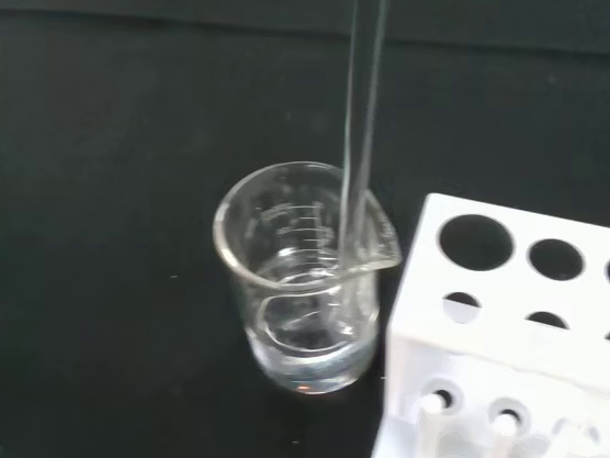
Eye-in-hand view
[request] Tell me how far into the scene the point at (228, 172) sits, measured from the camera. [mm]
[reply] 423
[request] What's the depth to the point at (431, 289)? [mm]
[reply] 268
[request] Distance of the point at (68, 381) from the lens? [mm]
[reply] 339
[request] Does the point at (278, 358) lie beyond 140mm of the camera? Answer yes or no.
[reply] yes
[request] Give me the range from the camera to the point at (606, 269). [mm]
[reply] 273
